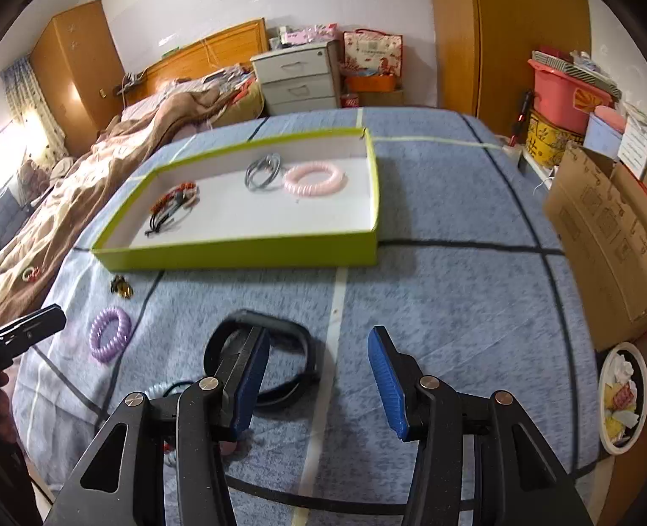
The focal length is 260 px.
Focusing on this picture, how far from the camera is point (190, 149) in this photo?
376 millimetres

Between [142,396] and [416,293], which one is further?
[416,293]

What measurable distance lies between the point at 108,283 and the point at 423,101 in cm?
187.5

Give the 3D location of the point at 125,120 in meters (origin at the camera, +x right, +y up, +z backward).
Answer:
(-1.437, 1.058, -1.284)

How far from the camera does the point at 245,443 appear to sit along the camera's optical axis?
108mm

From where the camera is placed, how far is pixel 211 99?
3.424ft

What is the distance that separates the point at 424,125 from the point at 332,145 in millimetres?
142

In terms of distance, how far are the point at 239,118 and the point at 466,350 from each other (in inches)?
49.96

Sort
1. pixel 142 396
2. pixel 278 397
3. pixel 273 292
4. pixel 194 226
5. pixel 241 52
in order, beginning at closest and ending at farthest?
1. pixel 142 396
2. pixel 278 397
3. pixel 273 292
4. pixel 194 226
5. pixel 241 52

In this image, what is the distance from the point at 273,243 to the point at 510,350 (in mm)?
156

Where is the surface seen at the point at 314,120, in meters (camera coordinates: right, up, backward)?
(-0.012, 0.206, -0.337)

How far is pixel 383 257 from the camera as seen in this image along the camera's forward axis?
0.170 meters

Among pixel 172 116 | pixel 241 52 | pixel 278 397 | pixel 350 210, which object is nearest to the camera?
pixel 278 397

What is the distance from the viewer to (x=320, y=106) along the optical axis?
3.926ft

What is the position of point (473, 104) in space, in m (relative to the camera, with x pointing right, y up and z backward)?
(0.583, 0.612, -0.746)

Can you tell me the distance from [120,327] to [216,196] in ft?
0.528

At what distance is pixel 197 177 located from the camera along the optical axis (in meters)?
0.286

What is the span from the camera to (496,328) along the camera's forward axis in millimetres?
125

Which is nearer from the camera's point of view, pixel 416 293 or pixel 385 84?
pixel 416 293

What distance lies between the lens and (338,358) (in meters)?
0.133

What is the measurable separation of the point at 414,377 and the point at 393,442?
50 millimetres

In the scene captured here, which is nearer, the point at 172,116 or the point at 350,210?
the point at 350,210

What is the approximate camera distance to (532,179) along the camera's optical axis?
0.700m
